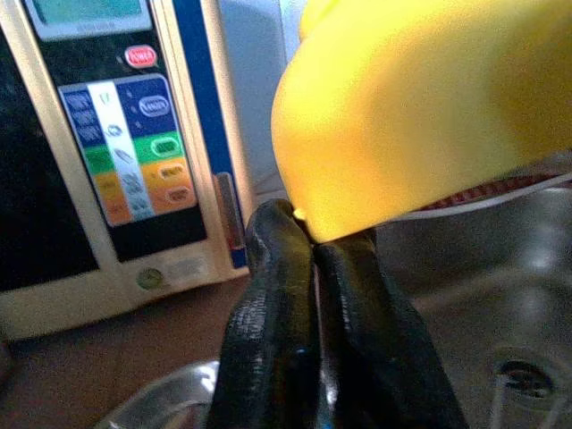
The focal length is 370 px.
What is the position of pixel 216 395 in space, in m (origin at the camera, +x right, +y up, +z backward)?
(-0.011, -0.028, -0.054)

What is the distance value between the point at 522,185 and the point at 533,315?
0.172m

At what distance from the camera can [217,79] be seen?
255 mm

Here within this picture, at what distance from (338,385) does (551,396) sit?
0.432 m

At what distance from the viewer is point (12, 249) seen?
243mm

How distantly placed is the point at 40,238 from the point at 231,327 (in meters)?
0.244

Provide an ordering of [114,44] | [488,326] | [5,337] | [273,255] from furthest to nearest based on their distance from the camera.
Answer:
[488,326] > [5,337] > [114,44] > [273,255]

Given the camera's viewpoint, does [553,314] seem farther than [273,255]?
Yes

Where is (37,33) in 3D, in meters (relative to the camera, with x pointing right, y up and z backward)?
(-0.147, 0.107, -0.213)

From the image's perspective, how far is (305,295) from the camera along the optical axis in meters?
0.063

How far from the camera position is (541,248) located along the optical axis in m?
0.492

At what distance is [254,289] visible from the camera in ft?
0.216

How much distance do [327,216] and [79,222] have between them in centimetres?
23.4

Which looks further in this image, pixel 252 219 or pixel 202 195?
pixel 202 195

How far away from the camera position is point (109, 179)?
0.818 ft

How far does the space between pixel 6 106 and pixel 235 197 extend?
156 mm

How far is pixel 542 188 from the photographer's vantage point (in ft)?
1.558

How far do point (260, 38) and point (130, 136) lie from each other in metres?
0.236

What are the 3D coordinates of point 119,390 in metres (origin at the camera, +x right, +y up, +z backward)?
(-0.113, -0.120, -0.242)

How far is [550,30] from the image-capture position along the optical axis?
0.078 meters

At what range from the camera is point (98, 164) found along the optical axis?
0.800 feet

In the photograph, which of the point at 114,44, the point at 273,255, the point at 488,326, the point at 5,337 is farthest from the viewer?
the point at 488,326

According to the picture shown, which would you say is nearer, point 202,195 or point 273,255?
point 273,255
